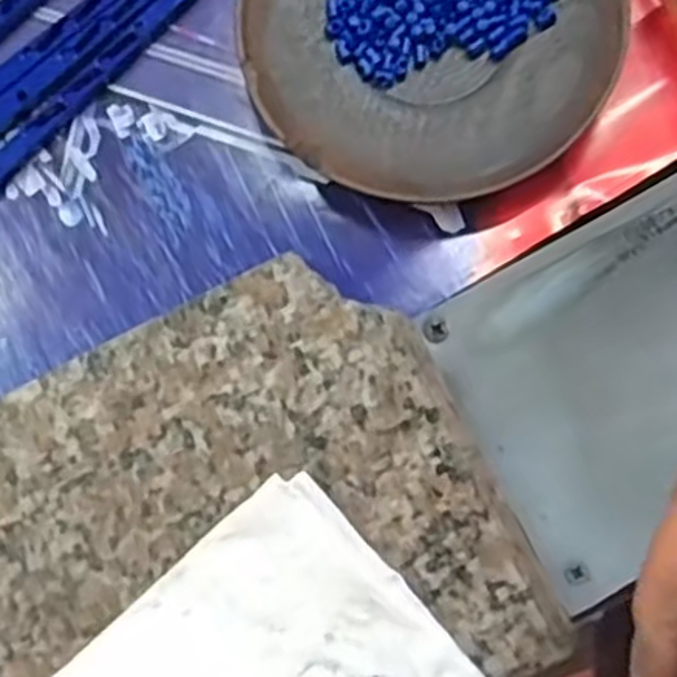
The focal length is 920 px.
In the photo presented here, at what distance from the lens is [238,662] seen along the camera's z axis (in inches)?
9.69

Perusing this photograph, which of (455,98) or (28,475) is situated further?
(455,98)

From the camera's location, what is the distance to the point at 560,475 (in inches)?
10.47

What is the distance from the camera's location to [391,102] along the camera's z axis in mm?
283

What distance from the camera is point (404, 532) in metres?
0.252

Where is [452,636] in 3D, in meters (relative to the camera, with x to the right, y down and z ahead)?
(0.030, 0.078, 0.248)

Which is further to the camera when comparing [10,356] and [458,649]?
[10,356]

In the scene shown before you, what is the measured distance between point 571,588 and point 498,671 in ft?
0.109

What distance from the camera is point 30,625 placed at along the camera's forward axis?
25.3cm

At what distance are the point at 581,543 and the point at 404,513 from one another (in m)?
0.053

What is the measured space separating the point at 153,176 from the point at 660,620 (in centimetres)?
19.1

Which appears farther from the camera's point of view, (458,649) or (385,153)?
(385,153)

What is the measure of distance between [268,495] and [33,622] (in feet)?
0.246

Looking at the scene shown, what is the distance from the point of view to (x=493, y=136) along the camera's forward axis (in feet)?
0.899

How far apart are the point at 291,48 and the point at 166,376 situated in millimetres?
109

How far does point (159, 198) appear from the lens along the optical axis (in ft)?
0.940

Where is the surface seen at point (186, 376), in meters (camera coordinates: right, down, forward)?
(-0.043, 0.010, 0.257)

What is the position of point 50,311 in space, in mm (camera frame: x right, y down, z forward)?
(-90, -9, 285)

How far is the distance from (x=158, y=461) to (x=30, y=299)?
0.073 meters

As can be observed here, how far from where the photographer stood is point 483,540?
250mm

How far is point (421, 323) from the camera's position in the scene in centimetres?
27.4
